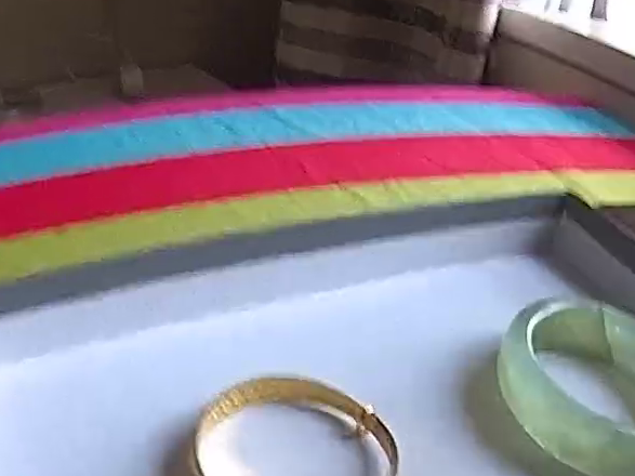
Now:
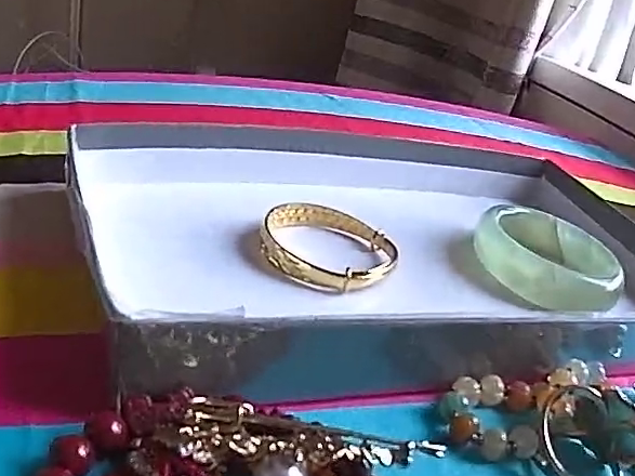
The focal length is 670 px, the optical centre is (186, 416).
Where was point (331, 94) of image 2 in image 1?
[273, 106]
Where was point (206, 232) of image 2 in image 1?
[119, 453]
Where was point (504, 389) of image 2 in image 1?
out of view
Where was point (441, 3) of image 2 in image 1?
out of view
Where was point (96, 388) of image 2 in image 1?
out of view
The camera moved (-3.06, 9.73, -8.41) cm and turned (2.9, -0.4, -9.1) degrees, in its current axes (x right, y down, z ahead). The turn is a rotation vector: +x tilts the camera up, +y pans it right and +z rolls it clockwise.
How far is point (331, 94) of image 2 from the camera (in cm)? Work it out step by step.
In image 1: (273, 106)
Lens distortion: too large to triangulate
Depth by eye: about 52.4 cm
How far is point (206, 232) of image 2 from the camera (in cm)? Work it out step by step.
In image 1: (119, 453)
Lens distortion: small
With the camera's turn undone = (119, 453) rotated by (-2.9, 0.4, 9.1) degrees = (116, 476)
Shift in y = 476 - 232 = 244 px
Pixels from centre = 476 - 416 = 60 px
Depth = (focal length * move down - pixels from centre * move ahead) / shift = (670 * 9.73 - 60 * (-8.41)) / 244 = (6519.1 - (-504.6)) / 244 = 7023.7 / 244 = 28.8 cm
